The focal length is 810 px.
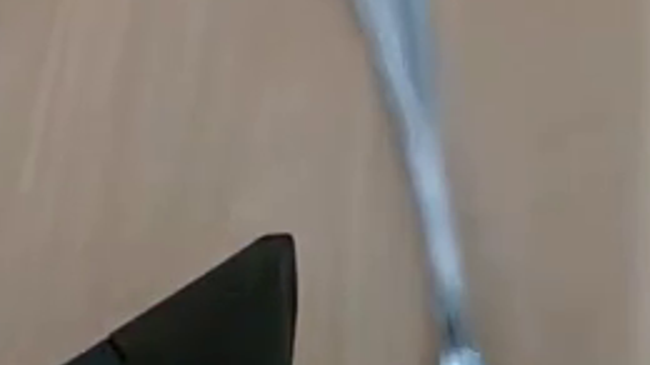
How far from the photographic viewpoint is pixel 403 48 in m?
0.186

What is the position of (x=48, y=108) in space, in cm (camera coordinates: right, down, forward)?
(-6.0, -1.6, 18.2)

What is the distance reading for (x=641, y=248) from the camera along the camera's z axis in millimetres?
177

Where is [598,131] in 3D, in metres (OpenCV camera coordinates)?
(0.064, -0.012, 0.183)

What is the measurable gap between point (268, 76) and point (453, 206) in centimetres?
5.1

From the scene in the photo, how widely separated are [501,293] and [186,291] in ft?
0.337

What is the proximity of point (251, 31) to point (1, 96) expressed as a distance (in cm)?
5.6

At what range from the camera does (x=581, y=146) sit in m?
0.182

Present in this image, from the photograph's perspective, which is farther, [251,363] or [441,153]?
[441,153]

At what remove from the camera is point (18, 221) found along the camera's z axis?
0.578ft

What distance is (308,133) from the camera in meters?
0.181

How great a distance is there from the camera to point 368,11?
188 millimetres

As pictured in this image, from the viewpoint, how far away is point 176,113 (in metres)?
0.182

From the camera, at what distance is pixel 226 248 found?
17.6cm

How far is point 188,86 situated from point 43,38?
3.4 centimetres

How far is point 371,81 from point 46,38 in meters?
0.074

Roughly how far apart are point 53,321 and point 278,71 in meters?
0.071

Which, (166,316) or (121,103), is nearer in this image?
(166,316)

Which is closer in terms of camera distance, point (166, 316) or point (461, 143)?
point (166, 316)

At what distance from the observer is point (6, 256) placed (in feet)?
0.573

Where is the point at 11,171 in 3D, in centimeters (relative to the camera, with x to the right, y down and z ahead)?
(-6.6, -0.3, 17.9)
